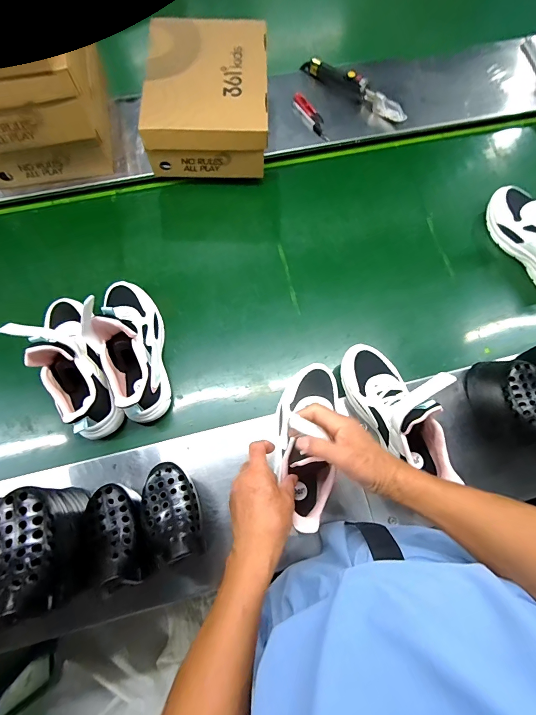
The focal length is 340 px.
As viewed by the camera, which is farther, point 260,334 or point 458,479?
point 260,334

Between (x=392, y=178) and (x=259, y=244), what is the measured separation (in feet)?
1.163

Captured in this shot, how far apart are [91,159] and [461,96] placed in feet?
2.963

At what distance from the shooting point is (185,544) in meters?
0.414

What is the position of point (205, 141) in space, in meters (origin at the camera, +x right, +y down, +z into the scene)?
(-0.119, -0.414, 0.655)

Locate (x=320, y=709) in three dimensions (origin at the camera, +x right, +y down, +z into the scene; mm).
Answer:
(34, 230, 223)

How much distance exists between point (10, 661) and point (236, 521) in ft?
3.514

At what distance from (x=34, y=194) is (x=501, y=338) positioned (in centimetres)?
103.1

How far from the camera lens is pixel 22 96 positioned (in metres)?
0.511

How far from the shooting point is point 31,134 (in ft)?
1.916

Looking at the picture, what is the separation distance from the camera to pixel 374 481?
1.288 feet

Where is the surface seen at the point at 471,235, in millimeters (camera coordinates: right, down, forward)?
(449, -269, 755)

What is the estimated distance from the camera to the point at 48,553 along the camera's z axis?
388 millimetres

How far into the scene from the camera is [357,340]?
0.672m

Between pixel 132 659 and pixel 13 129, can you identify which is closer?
pixel 13 129

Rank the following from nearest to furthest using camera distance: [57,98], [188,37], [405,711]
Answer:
[405,711] → [57,98] → [188,37]

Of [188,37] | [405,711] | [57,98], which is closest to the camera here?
[405,711]

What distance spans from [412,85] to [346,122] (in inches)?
7.01

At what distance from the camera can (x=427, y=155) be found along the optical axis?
81.0 centimetres

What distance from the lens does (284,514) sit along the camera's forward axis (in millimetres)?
400

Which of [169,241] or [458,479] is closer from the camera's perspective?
[458,479]

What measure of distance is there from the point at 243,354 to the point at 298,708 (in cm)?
49.4

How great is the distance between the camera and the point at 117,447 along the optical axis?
0.588m
